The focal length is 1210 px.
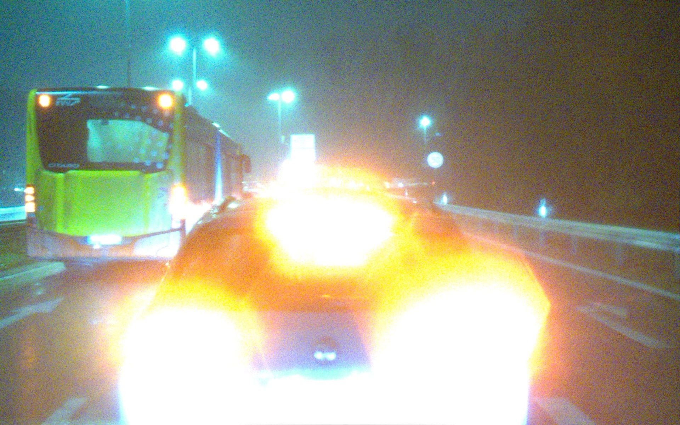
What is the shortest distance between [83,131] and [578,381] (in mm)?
10818

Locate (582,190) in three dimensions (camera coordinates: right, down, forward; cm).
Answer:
(939, -70, 4660)

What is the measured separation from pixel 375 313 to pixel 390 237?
0.47 meters

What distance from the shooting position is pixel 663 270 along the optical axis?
22923 millimetres

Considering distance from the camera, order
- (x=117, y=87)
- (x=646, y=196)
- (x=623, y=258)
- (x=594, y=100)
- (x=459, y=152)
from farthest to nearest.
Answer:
(x=459, y=152)
(x=594, y=100)
(x=646, y=196)
(x=623, y=258)
(x=117, y=87)

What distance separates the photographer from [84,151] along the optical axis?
61.2 feet

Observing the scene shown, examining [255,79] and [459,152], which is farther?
[459,152]

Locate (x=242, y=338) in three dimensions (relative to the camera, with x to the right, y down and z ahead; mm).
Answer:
(-367, 499, 4689)

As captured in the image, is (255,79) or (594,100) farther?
(594,100)

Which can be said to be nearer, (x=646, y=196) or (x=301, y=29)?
(x=301, y=29)

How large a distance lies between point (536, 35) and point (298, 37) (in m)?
46.0

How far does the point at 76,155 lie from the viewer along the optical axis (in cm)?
1866

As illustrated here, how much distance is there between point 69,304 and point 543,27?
110ft

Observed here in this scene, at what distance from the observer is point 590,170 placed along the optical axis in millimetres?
47578

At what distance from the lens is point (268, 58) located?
486 cm

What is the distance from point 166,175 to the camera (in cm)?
1864

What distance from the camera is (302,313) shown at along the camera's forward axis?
4.71 m

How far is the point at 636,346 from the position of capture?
1185cm

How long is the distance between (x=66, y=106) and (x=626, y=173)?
27.9 metres

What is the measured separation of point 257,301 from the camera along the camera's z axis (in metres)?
4.76

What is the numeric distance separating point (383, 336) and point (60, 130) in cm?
1479

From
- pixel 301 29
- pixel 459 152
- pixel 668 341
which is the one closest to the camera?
pixel 301 29

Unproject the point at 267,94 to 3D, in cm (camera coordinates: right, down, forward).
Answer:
(-28, -45, 483)
